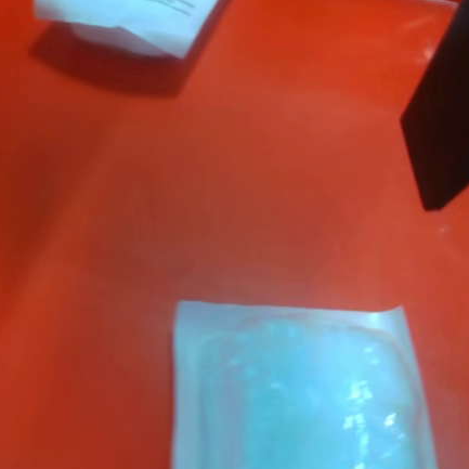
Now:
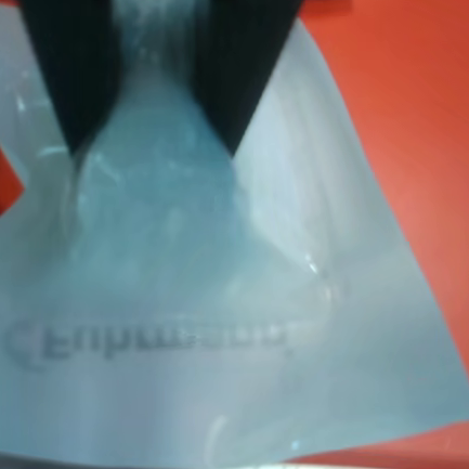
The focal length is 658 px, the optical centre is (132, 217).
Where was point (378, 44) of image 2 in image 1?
[186, 153]
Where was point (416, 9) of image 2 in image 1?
[267, 117]
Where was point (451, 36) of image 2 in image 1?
[300, 168]
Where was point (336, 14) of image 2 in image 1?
[148, 95]
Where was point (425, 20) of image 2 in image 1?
[272, 135]
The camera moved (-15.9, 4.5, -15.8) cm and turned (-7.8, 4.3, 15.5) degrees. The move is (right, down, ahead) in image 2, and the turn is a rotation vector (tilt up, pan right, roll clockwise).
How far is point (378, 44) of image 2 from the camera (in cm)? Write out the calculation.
In image 1: (186, 153)
Lens distortion: small
Corrected for the turn = (186, 153) rotated by (7.8, -4.3, -15.5) degrees = (106, 56)
Shift in x = 106 - 378 = -272 px
Pixels from centre = 106 - 132 = -26 px
Depth = (focal length * move right - pixels from centre * move ahead) / shift = (658 * (-15.9) - (-26) * (-15.8)) / (-272) = (-10462.2 - 410.8) / (-272) = -10873 / (-272) = 40.0 cm
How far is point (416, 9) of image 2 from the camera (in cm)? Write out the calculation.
In image 1: (267, 117)
Lens distortion: small
Corrected for the turn = (267, 117) rotated by (7.8, -4.3, -15.5) degrees = (176, -1)
Shift in x = 176 - 416 = -240 px
Pixels from centre = 176 - 132 = 44 px
Depth = (focal length * move right - pixels from centre * move ahead) / shift = (658 * (-15.9) - 44 * (-15.8)) / (-240) = (-10462.2 - (-695.2)) / (-240) = -9767 / (-240) = 40.7 cm
